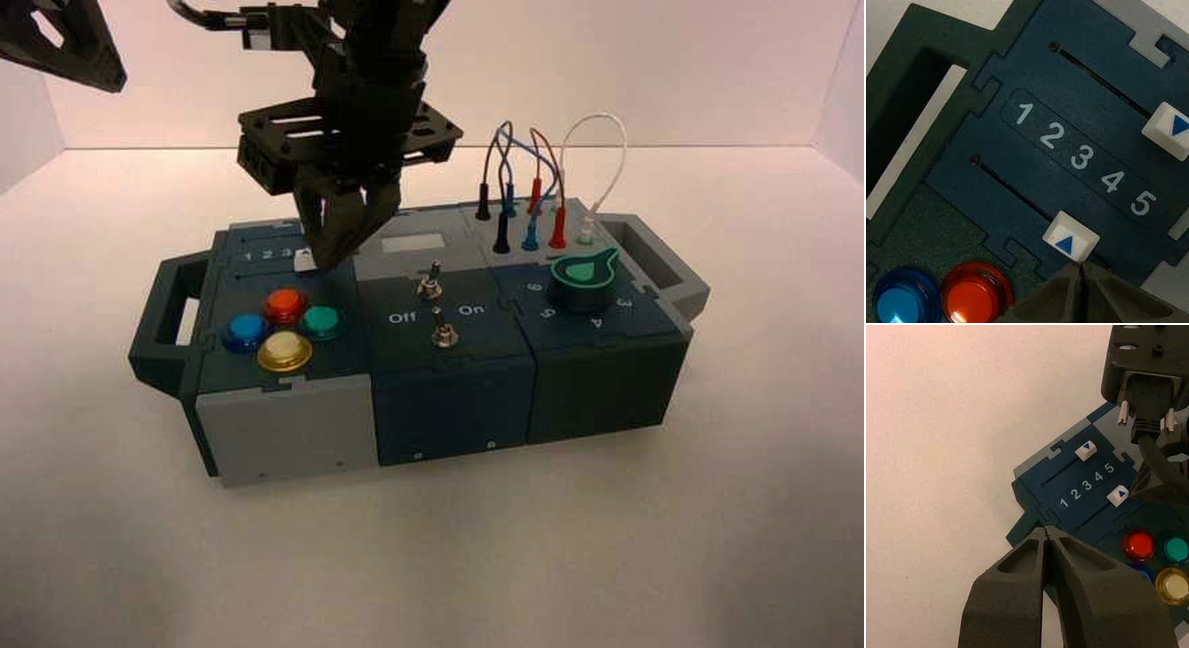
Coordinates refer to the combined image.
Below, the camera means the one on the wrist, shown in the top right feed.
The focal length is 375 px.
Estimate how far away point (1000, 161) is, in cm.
15.3
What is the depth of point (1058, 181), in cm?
15.0
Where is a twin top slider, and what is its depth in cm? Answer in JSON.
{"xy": [1173, 131], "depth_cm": 12.7}
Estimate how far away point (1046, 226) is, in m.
0.153
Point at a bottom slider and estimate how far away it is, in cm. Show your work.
Position in the image: (1071, 238)
Opposite edges: (1050, 224), (1091, 252)
Size in the image = √((1091 - 1050)² + (252 - 224)²) = 50 px
True size ≈ 1.9 cm
Distance from the camera = focal length · true size / size in the image = 375 · 1.9 / 50 = 14.2 cm
